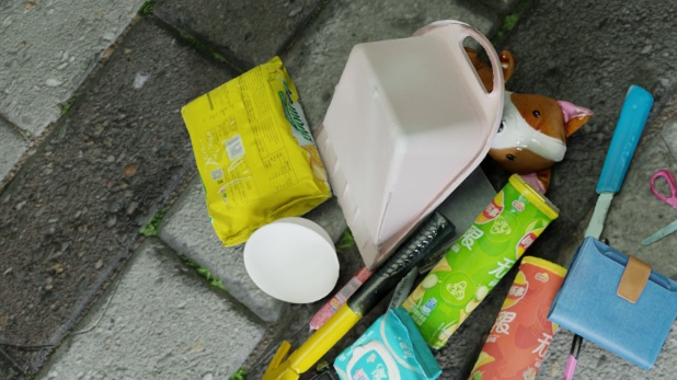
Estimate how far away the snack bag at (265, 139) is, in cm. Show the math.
Opposite edges: (228, 80), (277, 219)
True size ≈ 19.1 cm
Apparent size = √((277 − 228)² + (219 − 80)²) = 147 px
Focal length ≈ 1010 px
Distance = focal length × true size ÷ apparent size = 1010 × 19.1 ÷ 147 = 131.2 cm
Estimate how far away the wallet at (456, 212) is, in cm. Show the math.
Opposite edges: (494, 186), (421, 267)
True size ≈ 13.3 cm
Apparent size = √((494 − 421)² + (267 − 186)²) = 109 px
Distance = focal length × true size ÷ apparent size = 1010 × 13.3 ÷ 109 = 123.2 cm
